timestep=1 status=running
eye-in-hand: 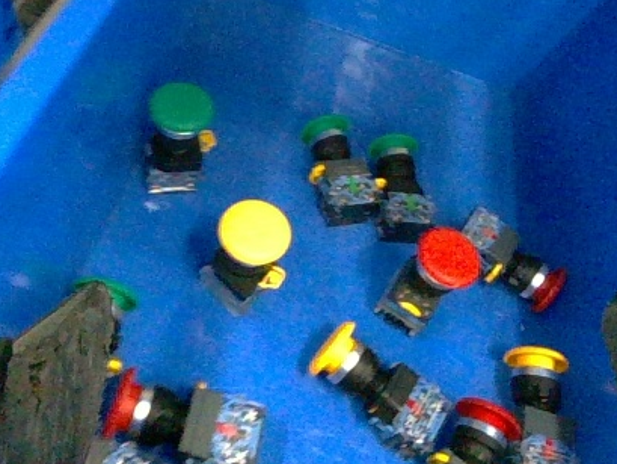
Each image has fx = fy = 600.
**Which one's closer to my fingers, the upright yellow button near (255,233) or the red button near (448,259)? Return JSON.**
{"estimate": "upright yellow button"}

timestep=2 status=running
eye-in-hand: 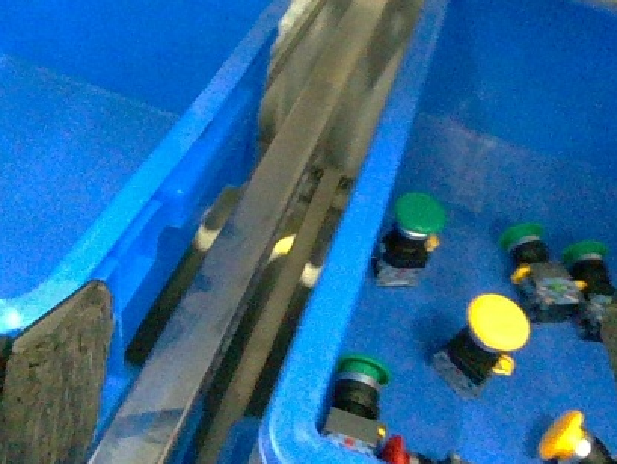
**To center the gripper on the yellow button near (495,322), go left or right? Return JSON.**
{"estimate": "right"}

